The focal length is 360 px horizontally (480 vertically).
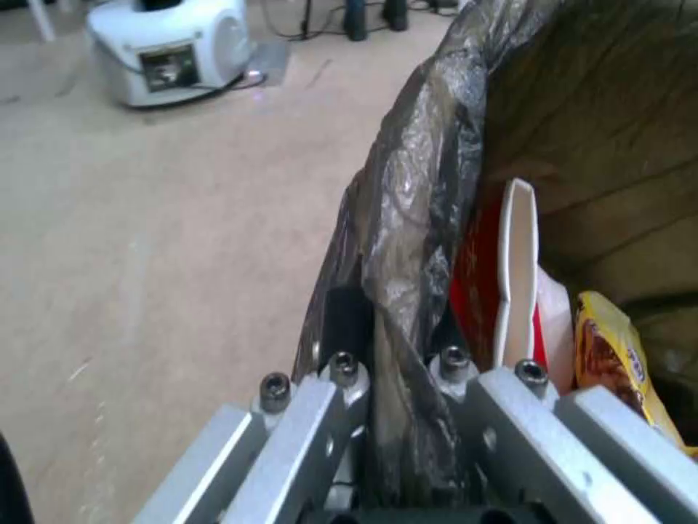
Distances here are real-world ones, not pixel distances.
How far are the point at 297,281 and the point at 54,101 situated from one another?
113.7 cm

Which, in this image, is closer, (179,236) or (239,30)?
(179,236)

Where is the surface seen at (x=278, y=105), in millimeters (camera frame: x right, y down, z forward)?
(-231, -394, 1173)

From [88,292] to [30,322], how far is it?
0.338 ft

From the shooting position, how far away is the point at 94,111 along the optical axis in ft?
3.847

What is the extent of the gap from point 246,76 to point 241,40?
0.093 metres

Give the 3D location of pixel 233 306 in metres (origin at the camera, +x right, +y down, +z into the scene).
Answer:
(-0.229, 0.062, 0.704)

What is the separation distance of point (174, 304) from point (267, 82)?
0.786 m

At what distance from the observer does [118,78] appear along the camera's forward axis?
3.633 ft

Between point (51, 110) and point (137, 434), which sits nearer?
point (137, 434)

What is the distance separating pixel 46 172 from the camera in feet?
3.211

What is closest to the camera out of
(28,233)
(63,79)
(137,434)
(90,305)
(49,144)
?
(137,434)

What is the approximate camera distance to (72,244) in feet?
2.668

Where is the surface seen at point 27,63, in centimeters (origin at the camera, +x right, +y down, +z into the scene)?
(-128.5, -60.4, 140.5)

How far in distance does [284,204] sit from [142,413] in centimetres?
45.8

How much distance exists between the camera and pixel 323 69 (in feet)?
4.371

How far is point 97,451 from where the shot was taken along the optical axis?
548 mm

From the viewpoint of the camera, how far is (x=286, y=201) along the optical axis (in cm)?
88.6

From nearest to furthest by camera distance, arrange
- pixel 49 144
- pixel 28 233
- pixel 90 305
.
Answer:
1. pixel 90 305
2. pixel 28 233
3. pixel 49 144

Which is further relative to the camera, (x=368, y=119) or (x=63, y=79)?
(x=63, y=79)

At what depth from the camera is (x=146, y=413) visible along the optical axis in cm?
58.3

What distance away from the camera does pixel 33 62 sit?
1.414 m

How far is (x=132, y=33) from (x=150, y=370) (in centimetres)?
80.6
